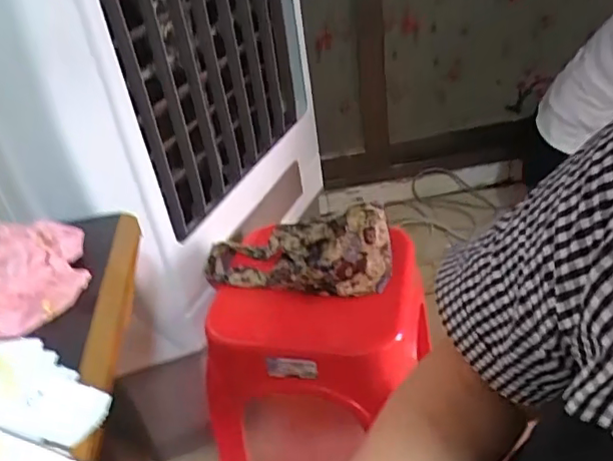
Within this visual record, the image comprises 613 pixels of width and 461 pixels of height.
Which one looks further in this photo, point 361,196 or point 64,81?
point 361,196

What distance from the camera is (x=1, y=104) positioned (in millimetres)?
633

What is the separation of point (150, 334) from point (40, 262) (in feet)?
1.315

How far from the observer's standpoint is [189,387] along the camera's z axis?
0.989 metres

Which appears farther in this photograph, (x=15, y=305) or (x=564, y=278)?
(x=15, y=305)

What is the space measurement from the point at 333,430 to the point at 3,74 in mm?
672

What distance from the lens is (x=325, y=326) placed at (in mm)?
773

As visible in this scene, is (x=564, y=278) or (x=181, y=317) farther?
(x=181, y=317)

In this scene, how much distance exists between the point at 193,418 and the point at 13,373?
69.7 centimetres

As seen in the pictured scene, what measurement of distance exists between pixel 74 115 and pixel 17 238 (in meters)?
0.212

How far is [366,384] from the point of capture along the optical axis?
29.83 inches

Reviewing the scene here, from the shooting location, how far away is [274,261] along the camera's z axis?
84.4 cm

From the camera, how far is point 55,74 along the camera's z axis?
623 millimetres

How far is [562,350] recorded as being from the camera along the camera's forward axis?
0.272 meters

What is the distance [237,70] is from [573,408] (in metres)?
0.677

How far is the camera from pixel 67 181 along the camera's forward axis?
0.711m

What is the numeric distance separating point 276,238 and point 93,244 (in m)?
0.301

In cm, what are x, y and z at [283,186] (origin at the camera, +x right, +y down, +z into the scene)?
(-4.1, -7.9, 104.7)

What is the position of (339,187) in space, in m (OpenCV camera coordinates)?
(0.081, -0.106, 1.427)

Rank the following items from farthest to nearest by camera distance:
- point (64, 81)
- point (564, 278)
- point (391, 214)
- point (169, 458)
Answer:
point (391, 214)
point (169, 458)
point (64, 81)
point (564, 278)

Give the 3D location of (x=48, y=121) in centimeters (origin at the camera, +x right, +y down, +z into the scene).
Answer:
(-29.3, -12.4, 65.4)

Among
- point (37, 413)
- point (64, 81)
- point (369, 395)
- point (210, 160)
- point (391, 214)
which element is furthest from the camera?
point (391, 214)

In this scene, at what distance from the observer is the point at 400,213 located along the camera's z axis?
1457mm
